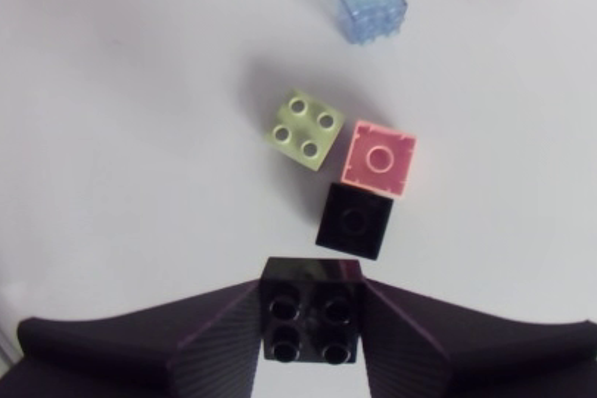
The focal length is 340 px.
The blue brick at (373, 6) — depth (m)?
About 0.149 m.
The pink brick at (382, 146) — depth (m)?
About 0.161 m.
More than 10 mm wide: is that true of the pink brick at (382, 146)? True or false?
True.
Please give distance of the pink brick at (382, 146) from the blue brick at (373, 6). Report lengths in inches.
About 2.9 in.
